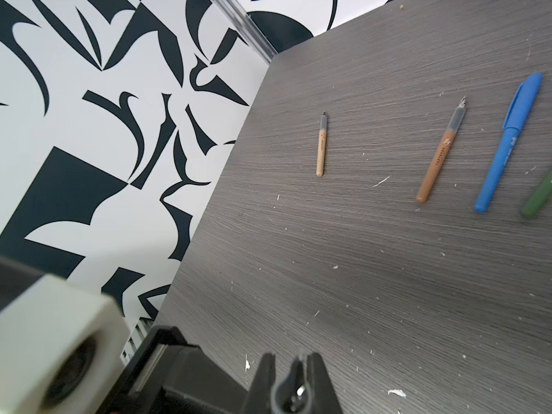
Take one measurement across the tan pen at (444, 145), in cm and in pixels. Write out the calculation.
Real span ~ 12.1 cm
Opposite edges: (419, 202), (465, 101)
Span in the image = sqrt((465 - 419)**2 + (202 - 101)**2) = 111 px
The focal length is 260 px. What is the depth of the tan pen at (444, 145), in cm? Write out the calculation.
Distance = focal length * real span / span in the image = 260 * 12.1 / 111 = 28.3 cm
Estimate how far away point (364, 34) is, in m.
0.485
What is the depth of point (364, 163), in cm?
36.6
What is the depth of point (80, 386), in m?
0.075
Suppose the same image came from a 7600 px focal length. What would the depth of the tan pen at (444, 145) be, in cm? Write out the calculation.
Distance = focal length * real span / span in the image = 7600 * 12.1 / 111 = 828.5 cm
